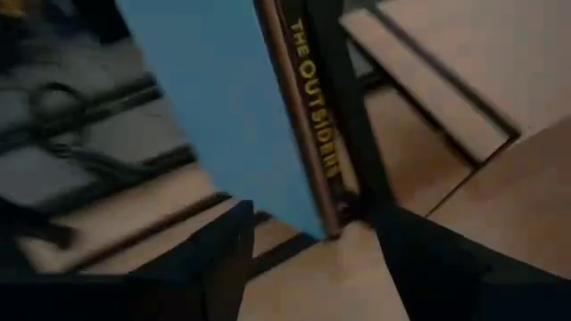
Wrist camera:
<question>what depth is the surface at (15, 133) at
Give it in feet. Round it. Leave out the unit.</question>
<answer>4</answer>
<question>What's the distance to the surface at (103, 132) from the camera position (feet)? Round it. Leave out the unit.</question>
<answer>4</answer>
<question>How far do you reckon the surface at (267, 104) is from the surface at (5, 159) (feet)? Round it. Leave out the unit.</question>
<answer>5</answer>
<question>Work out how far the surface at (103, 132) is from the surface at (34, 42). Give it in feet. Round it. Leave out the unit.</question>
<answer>3</answer>
